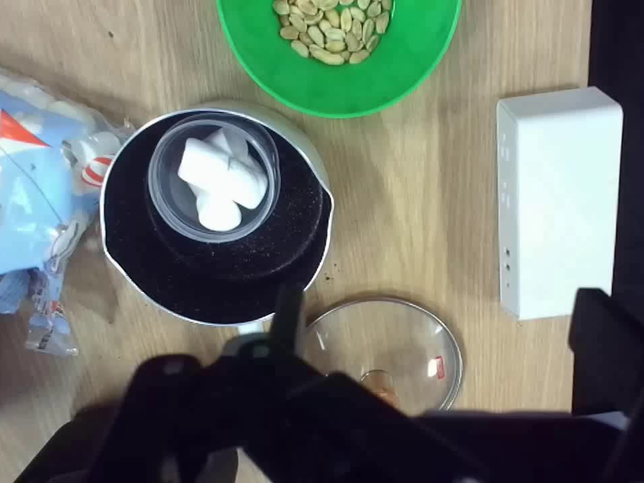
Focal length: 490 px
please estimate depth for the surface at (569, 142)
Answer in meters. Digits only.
0.361
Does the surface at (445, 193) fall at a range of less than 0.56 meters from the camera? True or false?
True
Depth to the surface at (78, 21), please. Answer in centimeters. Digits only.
39.2
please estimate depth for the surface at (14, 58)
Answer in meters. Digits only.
0.402
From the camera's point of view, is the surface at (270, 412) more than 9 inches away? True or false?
False
